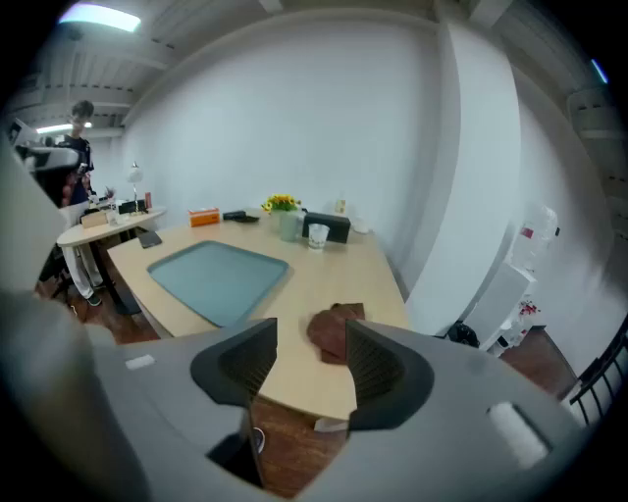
If you measured straight from point (193, 215) to point (249, 150) with a ruler, what would you get? Approximately 73.7 centimetres
Is the distance from the camera to point (444, 267) greater than the distance to point (193, 197)? No
Between point (302, 281) and point (193, 215), which is further from where the shot was taken? Point (193, 215)
Figure out whether point (249, 150) or point (445, 211) is nearer the camera. Point (445, 211)
